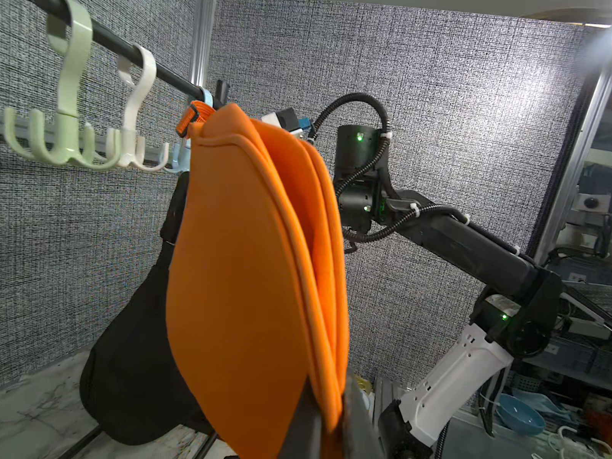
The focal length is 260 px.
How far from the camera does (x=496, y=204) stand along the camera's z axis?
61.3 cm

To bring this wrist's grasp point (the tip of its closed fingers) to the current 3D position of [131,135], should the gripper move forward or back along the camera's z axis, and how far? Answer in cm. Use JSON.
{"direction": "forward", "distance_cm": 19.5}

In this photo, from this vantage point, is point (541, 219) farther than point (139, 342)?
Yes

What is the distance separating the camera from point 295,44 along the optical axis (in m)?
0.721

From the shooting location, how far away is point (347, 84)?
69.1cm

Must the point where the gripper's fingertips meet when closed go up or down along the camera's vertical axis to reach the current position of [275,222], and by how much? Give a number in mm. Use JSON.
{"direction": "up", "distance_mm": 54}

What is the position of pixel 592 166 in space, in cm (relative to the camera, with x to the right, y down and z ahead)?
(64.2, -13.2, 52.8)

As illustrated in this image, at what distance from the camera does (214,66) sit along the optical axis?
80.0 cm

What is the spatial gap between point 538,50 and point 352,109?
0.437m

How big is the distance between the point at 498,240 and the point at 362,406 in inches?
15.76

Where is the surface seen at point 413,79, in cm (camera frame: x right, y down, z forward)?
(27.7, -35.7, 64.1)

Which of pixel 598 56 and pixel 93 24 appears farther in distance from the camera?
pixel 598 56

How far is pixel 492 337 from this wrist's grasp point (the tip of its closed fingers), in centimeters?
39.6

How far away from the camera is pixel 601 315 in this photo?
45.5 cm

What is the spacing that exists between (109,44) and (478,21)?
739 mm

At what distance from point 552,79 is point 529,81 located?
1.86 inches

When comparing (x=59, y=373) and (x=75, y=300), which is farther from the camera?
(x=75, y=300)

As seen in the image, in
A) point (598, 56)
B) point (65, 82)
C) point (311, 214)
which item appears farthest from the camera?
point (598, 56)

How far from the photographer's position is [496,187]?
609 millimetres

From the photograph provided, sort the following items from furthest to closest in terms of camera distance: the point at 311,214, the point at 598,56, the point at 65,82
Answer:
the point at 598,56, the point at 65,82, the point at 311,214

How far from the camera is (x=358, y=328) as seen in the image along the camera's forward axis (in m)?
0.747

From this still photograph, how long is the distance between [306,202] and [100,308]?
832mm

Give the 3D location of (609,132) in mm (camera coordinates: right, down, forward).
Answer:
(663, -198, 512)

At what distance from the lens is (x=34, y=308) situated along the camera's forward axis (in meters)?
0.574

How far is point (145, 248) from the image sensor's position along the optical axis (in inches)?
30.99

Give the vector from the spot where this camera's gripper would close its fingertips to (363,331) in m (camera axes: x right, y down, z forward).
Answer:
(0.167, 0.232, 0.649)

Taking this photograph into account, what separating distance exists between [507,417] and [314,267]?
897 mm
